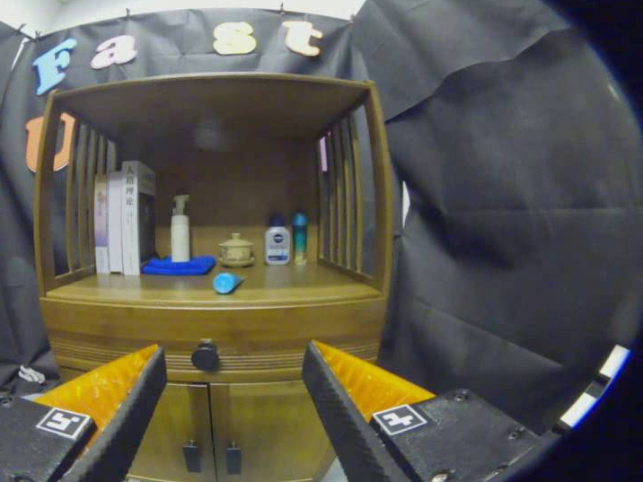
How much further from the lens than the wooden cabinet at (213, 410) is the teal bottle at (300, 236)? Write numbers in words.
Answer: thirty-seven centimetres
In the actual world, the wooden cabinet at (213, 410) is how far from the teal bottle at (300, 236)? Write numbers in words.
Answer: fifty centimetres
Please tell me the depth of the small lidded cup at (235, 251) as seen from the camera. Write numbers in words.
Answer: sixty-three centimetres
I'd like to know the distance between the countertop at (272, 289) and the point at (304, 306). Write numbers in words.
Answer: nine centimetres
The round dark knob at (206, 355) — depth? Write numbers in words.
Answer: thirty-three centimetres
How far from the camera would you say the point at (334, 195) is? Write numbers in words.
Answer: sixty-four centimetres
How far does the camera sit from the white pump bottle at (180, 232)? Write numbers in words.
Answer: sixty-two centimetres
